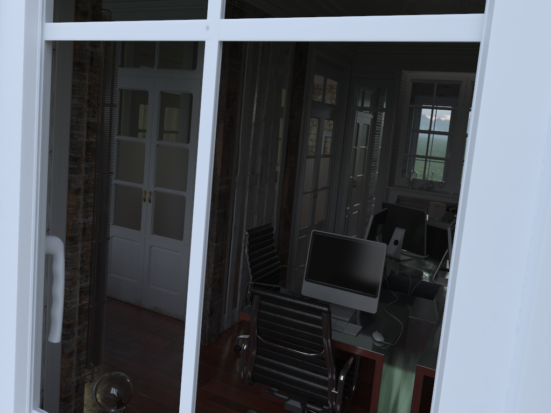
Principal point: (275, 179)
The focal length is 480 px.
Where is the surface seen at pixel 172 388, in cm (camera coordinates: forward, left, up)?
(327, 71, -143)

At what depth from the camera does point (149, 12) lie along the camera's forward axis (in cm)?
430

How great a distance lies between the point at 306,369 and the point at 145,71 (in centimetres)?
304

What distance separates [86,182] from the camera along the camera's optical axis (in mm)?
2693

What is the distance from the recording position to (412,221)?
4288 millimetres

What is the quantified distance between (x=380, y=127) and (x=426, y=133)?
5.63ft

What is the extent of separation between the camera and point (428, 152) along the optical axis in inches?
242

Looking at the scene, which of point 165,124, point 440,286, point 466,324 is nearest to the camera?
point 466,324

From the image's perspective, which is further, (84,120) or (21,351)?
(84,120)

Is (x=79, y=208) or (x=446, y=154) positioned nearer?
(x=79, y=208)

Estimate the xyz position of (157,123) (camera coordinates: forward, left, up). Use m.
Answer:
(4.35, 1.08, 0.51)

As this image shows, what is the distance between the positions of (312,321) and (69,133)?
5.32 ft

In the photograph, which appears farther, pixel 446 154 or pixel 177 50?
pixel 446 154

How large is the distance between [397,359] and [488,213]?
274 centimetres

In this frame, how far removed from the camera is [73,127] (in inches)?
101

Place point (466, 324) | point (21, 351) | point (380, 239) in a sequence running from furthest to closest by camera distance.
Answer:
point (380, 239)
point (21, 351)
point (466, 324)

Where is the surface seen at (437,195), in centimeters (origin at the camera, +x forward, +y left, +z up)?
(597, -203, -20)

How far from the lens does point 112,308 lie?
4498 mm

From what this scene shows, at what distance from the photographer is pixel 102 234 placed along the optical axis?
2.82m

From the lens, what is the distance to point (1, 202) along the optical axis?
0.66m

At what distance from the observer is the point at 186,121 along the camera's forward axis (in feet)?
13.8

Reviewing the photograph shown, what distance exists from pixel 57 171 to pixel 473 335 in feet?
8.25

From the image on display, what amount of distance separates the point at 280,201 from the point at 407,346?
2187 millimetres
